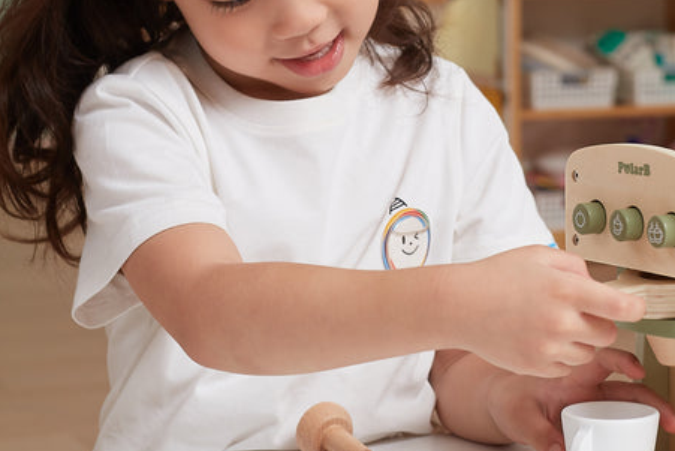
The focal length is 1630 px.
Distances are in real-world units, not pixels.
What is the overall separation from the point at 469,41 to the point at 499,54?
0.34ft

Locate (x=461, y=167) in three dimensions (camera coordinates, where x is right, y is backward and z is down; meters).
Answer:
(0.08, -1.08, -0.04)

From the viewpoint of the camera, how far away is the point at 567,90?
4206 millimetres

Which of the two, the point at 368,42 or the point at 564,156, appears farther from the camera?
the point at 564,156

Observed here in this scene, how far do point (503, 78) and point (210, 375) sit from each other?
10.8 ft

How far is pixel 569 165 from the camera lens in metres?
0.81

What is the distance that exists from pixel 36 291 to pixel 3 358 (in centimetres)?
70

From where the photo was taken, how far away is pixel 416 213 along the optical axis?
1055mm

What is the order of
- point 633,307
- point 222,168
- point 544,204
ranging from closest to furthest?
1. point 633,307
2. point 222,168
3. point 544,204

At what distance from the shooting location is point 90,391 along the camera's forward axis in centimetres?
299

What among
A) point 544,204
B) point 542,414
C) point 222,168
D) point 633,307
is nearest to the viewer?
point 633,307

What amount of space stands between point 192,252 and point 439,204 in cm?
25

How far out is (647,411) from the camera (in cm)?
79

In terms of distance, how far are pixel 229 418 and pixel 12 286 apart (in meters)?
3.08

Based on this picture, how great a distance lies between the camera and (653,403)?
0.82 m

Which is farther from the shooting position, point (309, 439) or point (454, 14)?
point (454, 14)

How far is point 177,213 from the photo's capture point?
0.89 meters

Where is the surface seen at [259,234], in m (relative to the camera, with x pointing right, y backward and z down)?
(-0.05, -1.02, 0.01)

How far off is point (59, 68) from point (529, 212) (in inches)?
12.8

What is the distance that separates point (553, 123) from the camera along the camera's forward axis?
444 centimetres

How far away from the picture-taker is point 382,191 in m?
1.05

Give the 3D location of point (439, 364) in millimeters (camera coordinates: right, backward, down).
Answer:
(64, -1024, 87)

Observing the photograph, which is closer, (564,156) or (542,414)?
(542,414)
